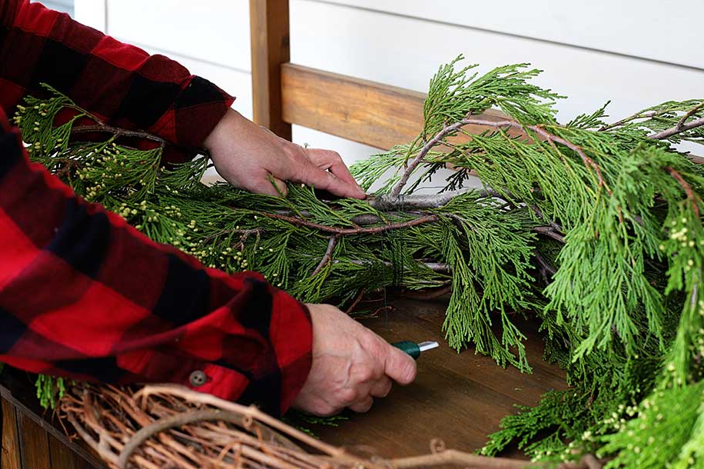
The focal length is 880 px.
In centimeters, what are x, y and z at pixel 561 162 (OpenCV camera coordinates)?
(21, -7, 86)

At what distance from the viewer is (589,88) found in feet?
4.98

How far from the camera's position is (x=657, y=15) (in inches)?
55.0

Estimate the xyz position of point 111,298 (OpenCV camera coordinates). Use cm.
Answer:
(-18, 5, 65)

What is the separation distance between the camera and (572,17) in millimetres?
1512

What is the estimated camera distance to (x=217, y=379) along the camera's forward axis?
0.70 m

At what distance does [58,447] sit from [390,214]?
17.2 inches

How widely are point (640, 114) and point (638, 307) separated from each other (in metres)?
0.24

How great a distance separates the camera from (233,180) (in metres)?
1.05

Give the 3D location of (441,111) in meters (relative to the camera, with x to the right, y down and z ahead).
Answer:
(0.11, -0.15, 1.04)

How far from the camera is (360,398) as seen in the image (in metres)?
0.78

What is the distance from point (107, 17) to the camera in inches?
107

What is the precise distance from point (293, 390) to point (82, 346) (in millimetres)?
177

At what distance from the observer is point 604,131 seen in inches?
37.1

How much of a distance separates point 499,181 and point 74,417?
50 centimetres

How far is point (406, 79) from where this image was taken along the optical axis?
6.07 ft

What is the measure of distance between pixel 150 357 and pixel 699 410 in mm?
402

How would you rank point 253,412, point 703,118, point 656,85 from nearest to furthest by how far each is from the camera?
point 253,412
point 703,118
point 656,85

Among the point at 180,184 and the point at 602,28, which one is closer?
the point at 180,184

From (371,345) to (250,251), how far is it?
23 cm

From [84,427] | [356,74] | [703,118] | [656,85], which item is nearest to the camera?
[84,427]

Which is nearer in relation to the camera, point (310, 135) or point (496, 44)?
point (496, 44)
